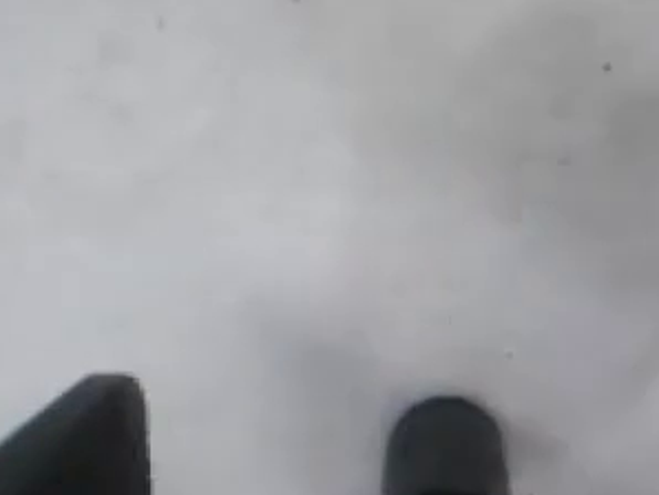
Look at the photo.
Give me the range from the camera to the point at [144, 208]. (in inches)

6.2

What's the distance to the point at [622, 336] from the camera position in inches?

6.1

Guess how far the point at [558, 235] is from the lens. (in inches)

6.0

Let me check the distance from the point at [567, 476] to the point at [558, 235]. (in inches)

1.4

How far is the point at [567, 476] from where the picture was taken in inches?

6.3

